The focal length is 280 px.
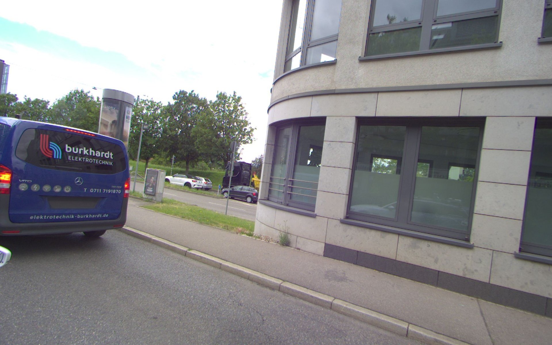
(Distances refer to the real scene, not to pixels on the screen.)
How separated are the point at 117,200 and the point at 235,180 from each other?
83.5 ft

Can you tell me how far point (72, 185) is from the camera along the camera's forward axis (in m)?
4.13

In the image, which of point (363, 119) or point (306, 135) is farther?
point (306, 135)

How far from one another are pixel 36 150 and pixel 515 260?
6.95 m

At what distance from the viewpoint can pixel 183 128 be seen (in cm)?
4013

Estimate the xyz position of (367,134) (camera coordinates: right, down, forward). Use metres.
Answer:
(2.55, -1.25, 8.05)

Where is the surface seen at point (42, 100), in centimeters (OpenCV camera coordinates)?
(-4100, -1340, 4952)

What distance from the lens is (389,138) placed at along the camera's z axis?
26.7 ft

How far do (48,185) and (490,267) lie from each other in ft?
21.5

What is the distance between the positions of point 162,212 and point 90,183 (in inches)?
172

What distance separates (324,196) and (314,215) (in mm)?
427

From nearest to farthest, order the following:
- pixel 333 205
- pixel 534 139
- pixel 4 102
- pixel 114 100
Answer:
pixel 534 139, pixel 333 205, pixel 114 100, pixel 4 102

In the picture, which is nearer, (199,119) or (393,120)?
(393,120)

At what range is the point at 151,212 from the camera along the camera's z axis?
8.36 meters

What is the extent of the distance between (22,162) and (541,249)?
7.37m

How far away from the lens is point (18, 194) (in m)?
3.67

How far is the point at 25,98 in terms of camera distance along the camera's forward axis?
47.7 metres

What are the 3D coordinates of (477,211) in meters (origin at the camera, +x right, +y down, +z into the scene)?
(3.18, 0.48, 4.52)

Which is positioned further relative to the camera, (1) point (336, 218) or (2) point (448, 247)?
(1) point (336, 218)

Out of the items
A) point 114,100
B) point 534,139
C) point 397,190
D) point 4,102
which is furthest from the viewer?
point 4,102

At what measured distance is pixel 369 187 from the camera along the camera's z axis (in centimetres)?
563

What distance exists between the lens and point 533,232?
4.31 meters

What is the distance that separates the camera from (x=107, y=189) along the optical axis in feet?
15.0
